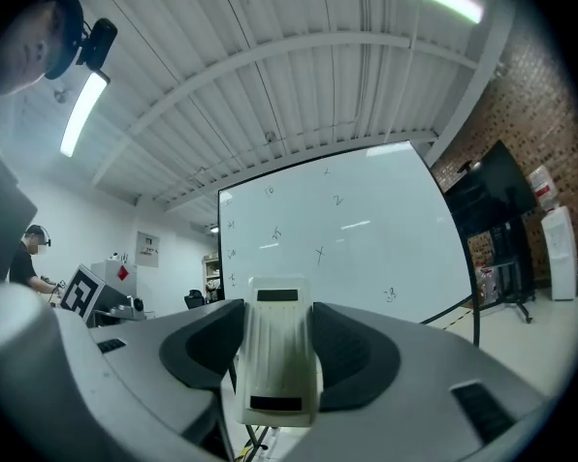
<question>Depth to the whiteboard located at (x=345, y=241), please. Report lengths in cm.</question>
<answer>It's roughly 60.0 cm from the lens.</answer>
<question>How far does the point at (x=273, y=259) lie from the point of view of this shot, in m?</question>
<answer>Close to 0.648 m.</answer>
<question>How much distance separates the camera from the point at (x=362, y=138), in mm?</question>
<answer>About 1930 mm from the camera.</answer>
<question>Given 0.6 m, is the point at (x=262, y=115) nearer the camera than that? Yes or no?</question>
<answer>No.</answer>
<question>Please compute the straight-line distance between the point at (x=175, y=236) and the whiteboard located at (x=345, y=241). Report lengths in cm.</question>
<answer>Looks like 342.7 cm.</answer>
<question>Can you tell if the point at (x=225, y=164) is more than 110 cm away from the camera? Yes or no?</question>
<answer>Yes.</answer>
